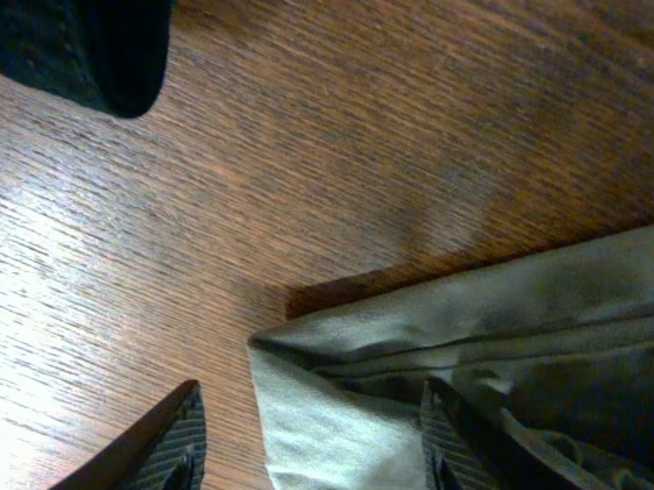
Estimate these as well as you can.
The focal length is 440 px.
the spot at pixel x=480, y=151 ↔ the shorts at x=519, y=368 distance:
2.1 in
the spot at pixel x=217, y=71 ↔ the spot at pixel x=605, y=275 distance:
3.4 in
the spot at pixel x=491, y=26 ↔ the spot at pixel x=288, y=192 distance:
1.9 in
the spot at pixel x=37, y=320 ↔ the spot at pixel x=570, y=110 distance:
5.4 in
